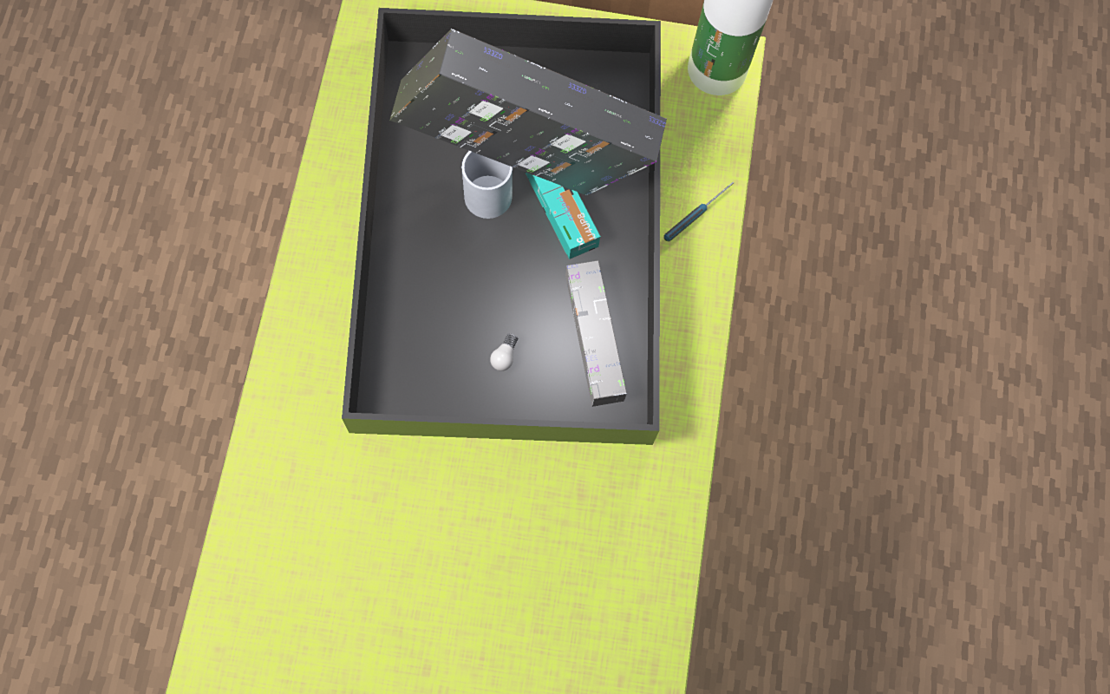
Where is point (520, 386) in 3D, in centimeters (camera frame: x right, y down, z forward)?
(-4.6, 5.3, 161.3)

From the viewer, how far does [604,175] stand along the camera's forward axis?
156.0cm

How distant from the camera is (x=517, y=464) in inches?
62.30

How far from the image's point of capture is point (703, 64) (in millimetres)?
1711

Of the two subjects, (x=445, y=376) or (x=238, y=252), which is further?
(x=238, y=252)

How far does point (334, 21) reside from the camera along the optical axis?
2532 millimetres

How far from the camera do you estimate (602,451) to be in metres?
1.59

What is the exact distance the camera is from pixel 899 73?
2.54 m

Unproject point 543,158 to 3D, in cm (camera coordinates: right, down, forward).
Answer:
(-1.5, -24.2, 155.2)

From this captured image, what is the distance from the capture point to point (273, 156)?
7.966 feet

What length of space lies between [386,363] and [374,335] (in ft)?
0.14

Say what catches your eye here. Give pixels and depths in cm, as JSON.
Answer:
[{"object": "box", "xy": [525, 115], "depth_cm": 142.5}, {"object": "bulb", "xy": [504, 353], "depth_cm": 159.6}]

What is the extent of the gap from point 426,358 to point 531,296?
16.7cm

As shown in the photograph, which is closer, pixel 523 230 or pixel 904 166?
pixel 523 230

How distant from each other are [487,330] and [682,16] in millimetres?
930

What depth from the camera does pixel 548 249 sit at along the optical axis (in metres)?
1.68

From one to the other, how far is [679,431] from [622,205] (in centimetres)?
33.4

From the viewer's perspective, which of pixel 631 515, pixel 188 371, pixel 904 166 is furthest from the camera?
pixel 904 166
